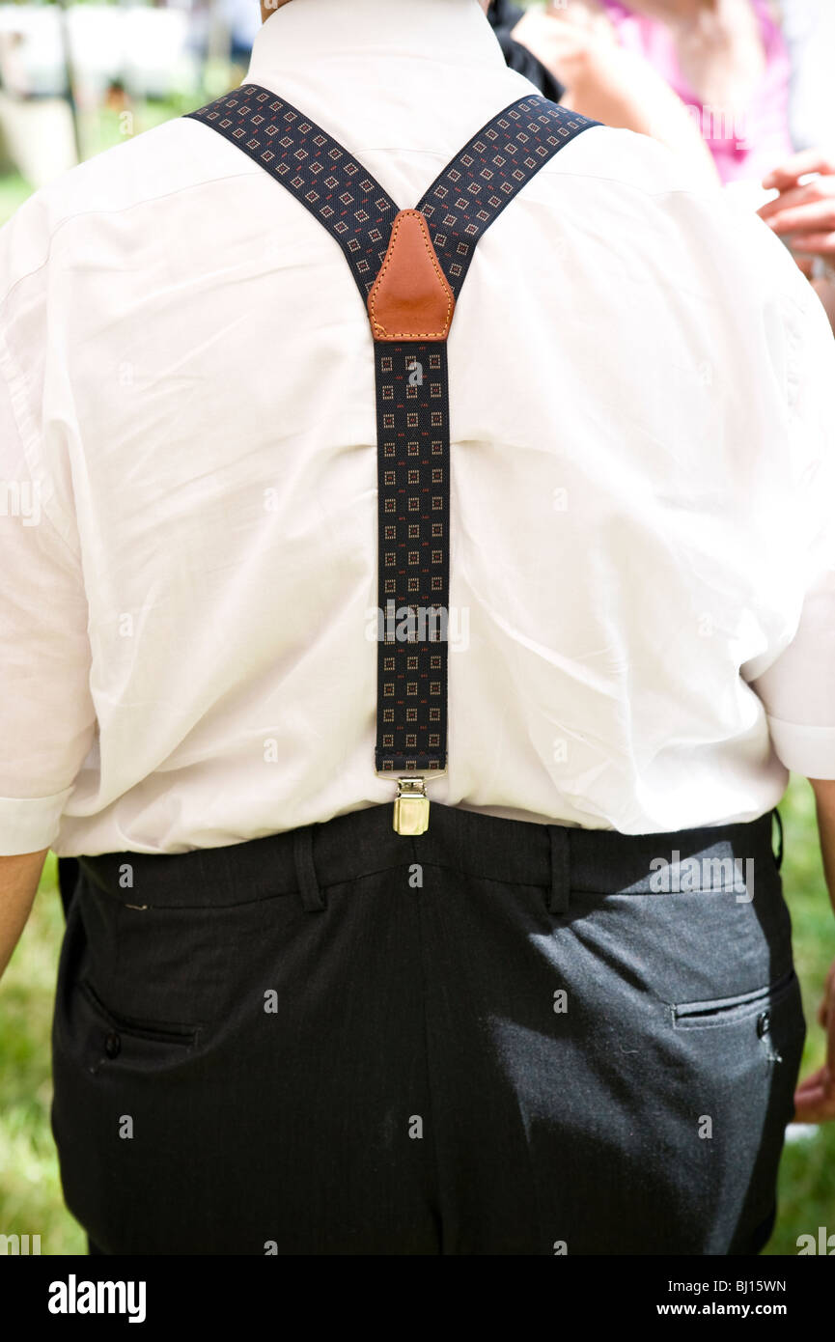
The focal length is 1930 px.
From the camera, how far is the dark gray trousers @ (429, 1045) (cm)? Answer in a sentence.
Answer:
Seen from the camera, the dark gray trousers @ (429, 1045) lies at a depth of 105.6 centimetres.
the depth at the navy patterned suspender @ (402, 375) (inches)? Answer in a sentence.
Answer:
The navy patterned suspender @ (402, 375) lies at roughly 38.5 inches from the camera.
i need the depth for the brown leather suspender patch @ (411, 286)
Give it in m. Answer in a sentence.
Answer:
The estimated depth of the brown leather suspender patch @ (411, 286) from the camera is 0.963 metres.
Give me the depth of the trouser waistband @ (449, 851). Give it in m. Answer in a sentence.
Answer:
The trouser waistband @ (449, 851) is at a depth of 1.043 metres.
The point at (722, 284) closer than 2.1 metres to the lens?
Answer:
Yes.
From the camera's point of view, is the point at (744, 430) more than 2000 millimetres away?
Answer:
No.
